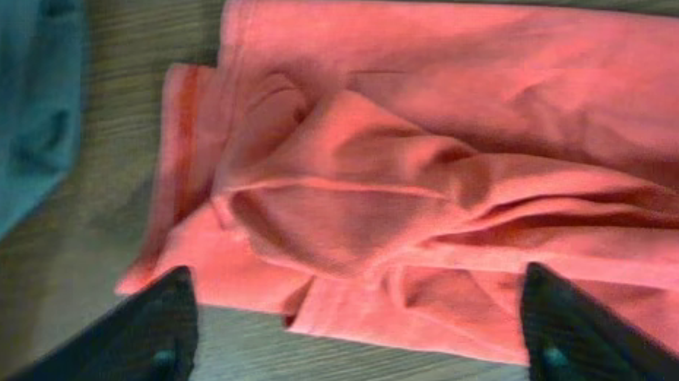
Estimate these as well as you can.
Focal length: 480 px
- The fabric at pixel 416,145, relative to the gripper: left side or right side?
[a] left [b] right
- b
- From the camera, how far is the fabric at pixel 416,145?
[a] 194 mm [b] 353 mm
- a
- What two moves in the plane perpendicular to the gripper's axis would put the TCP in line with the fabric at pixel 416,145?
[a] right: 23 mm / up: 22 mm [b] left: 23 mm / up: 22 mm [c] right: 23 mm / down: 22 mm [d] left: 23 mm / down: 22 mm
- c
